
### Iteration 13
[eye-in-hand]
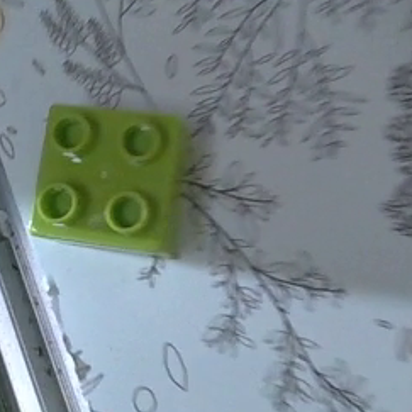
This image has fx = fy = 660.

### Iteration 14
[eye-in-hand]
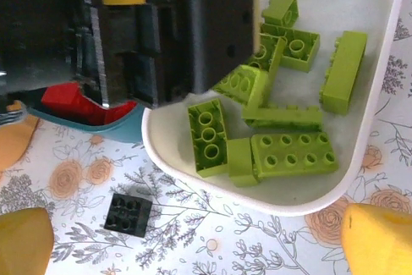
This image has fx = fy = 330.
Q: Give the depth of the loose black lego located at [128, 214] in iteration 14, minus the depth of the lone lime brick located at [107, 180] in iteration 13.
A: 13.3 centimeters
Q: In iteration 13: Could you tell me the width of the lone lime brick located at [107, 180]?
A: About 3.3 centimeters
